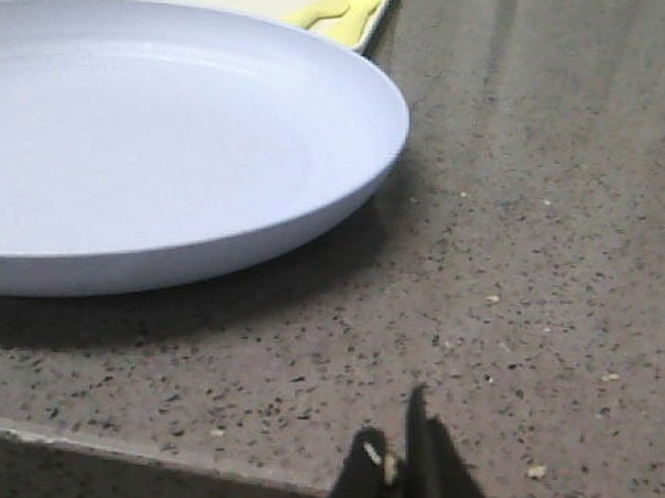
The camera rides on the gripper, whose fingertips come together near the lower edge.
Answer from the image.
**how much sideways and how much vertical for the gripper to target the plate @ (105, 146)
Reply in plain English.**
Go 4.5 inches to the left and 0.7 inches up.

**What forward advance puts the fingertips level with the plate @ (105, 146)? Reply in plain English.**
It's 7.7 inches.

